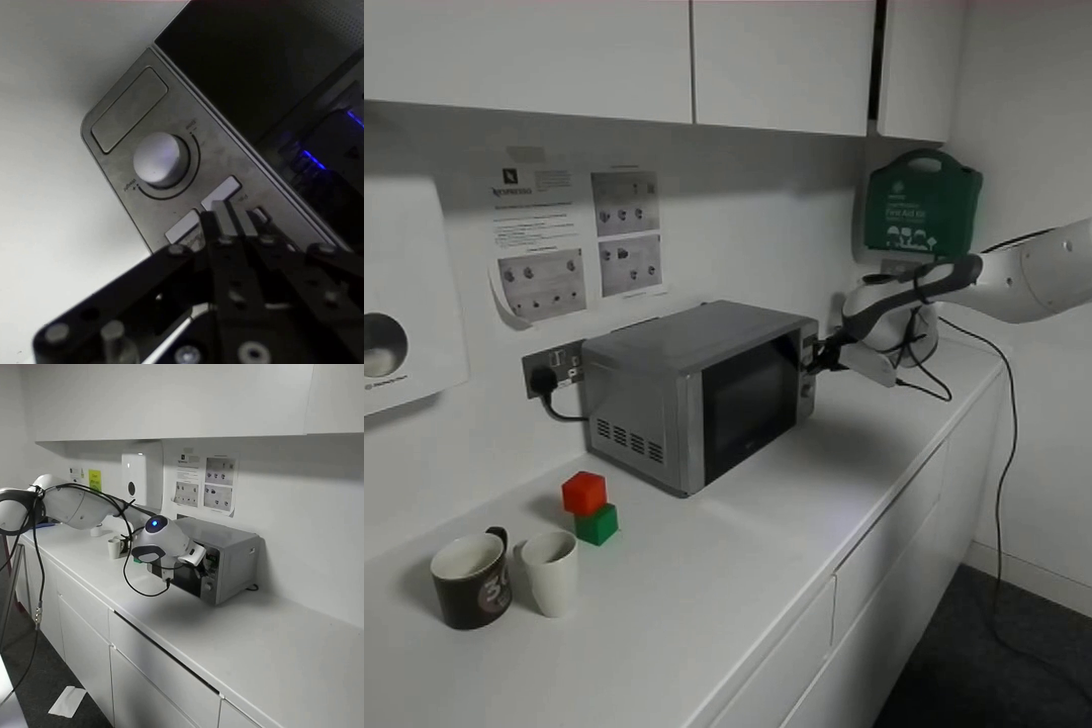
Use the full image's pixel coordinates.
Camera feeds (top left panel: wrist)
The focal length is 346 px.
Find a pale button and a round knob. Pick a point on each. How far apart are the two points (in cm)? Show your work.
Pale button: at (219, 193), depth ≈ 18.1 cm
Round knob: at (159, 159), depth ≈ 19.1 cm
Difference in the image plane ≈ 3.6 cm
Depth difference = 19.1 - 18.1 = 1.0 cm
Straight-line distance = √(difference in the image plane² + depth difference²) = √(3.6² + 1.0²) = 3.7 cm
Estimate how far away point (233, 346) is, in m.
0.072
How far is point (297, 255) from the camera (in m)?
0.118
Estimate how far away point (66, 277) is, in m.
0.455
